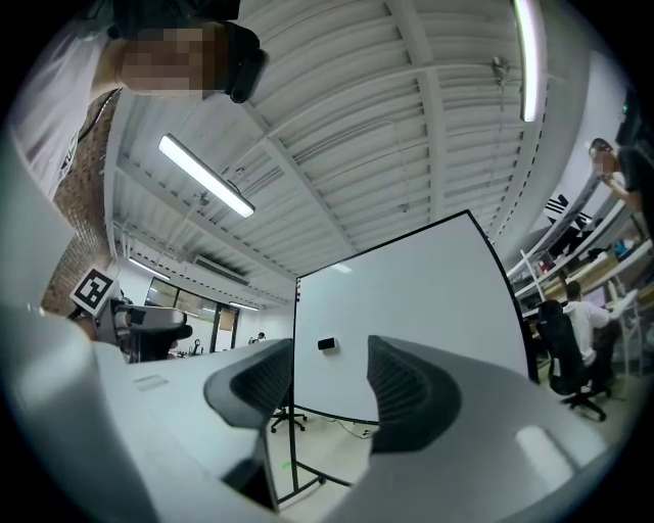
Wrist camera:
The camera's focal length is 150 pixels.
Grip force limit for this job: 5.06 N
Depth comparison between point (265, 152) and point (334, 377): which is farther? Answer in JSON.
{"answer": "point (265, 152)"}

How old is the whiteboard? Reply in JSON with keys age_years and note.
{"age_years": null, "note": "can't tell the whiteboard's age from a photo"}

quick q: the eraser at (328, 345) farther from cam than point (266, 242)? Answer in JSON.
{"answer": false}

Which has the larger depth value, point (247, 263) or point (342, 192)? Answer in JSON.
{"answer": "point (247, 263)"}

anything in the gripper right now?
No, it looks empty

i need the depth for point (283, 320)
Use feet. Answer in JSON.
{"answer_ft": 17.6}

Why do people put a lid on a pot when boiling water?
It traps heat and steam so the water boils faster.

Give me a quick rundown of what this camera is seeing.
Fisheye view of an office or lab with a white corrugated ceiling and strip lights. A whiteboard on a black-framed stand is in the middle, seen past the gripper's two dark ribbed fingers. One person with a blurred face is at the upper left, and others are over on the right near some desks and equipment.

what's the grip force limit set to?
5.06 N

